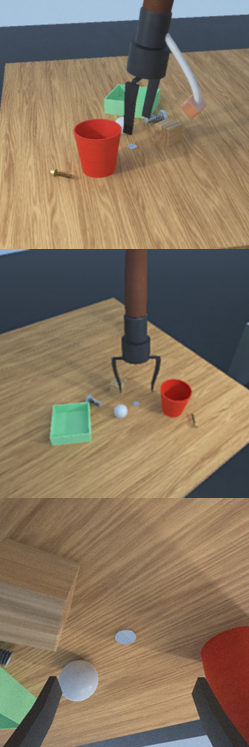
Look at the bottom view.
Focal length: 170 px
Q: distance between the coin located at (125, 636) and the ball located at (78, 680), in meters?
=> ~0.059 m
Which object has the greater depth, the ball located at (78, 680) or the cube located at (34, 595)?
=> the ball
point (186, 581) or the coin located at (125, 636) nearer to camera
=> point (186, 581)
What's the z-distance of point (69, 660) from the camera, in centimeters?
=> ~18.5 cm
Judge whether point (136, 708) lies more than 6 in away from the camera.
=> yes
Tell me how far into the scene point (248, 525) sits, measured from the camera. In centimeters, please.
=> ~9.7 cm
